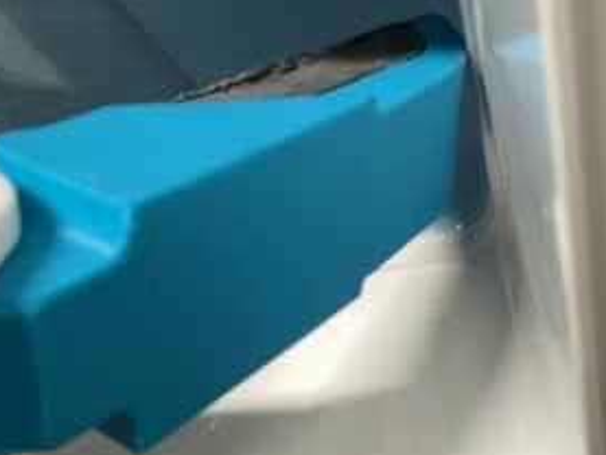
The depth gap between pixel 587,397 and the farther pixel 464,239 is 0.091 m.
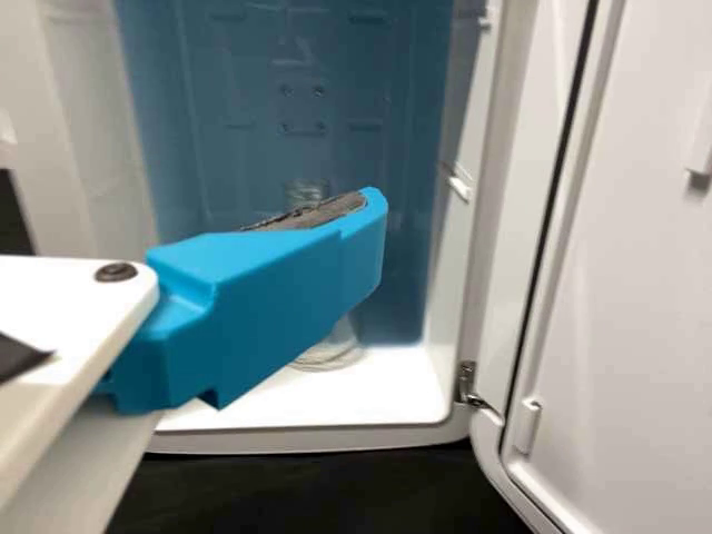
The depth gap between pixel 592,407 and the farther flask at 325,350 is 0.166 m.
